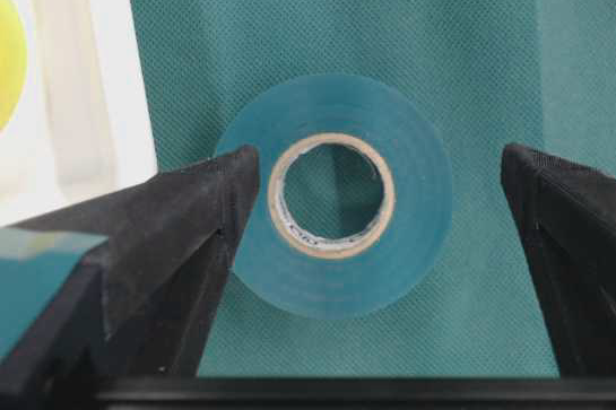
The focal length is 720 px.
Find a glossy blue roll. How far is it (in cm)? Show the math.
Position in the image: (305, 285)
Endpoints: (320, 75), (355, 316)
Size in pixels = sqrt((355 - 320)^2 + (316 - 75)^2) = 244 px
Physical size ≈ 7.1 cm
Distance = focal length * physical size / size in pixels = 720 * 7.1 / 244 = 21.0 cm
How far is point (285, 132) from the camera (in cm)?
21.0
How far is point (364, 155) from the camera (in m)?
0.21
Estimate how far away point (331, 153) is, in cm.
22.8
